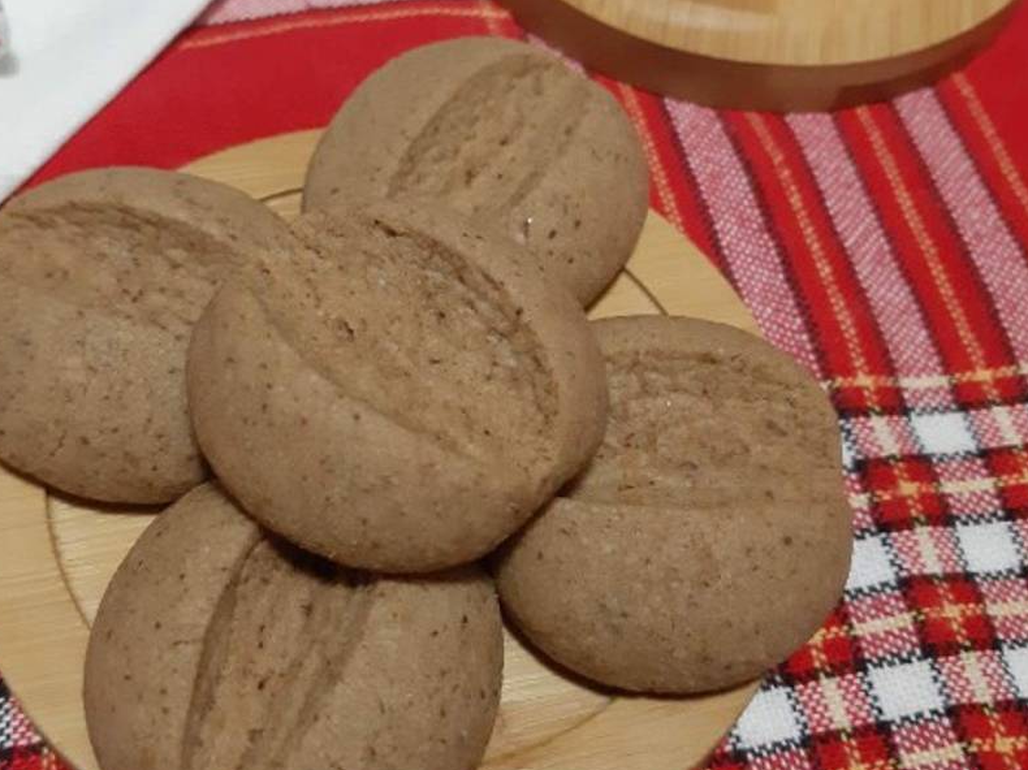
From the camera, how far is the round cookie near [284, 693]? Answer in a sentence.
Answer: It's about 265mm away.
What distance is the stack of cookies near [389, 457] from the camera at? Tell me briefly.
Answer: About 254mm from the camera.
How far back from the lens is the round wooden coaster near [539, 727]? Answer in a sentence.
Answer: The depth is 283mm.
